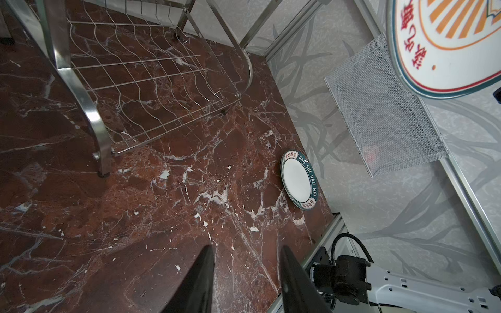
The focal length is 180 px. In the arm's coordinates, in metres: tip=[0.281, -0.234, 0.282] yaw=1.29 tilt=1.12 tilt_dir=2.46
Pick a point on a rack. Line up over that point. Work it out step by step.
Rack: at (145, 76)
Spot straight below the gripper: (139, 262)
Error right in the image ≈ -0.082 m (measured parallel to the ground, though from here the point appears right of the landing spot)
Error up in the image ≈ 0.334 m
Image right, in the arm's axes = (cos(yaw), sin(yaw)) = (cos(1.29), sin(1.29)) = (0.277, 0.961)
Image up, in the arm's axes = (-sin(yaw), cos(yaw)) = (-0.961, 0.277)
Move = error right × image right + error up × image up = -0.082 × (0.277, 0.961) + 0.334 × (-0.961, 0.277) = (-0.344, 0.014) m
Goal = tip + move = (0.281, -0.234) + (-0.344, 0.014) = (-0.063, -0.220) m
Distance to move = √((-0.344)² + 0.014²) = 0.344 m
Already lined up (within 0.02 m)? 0.344 ≥ 0.02, so no
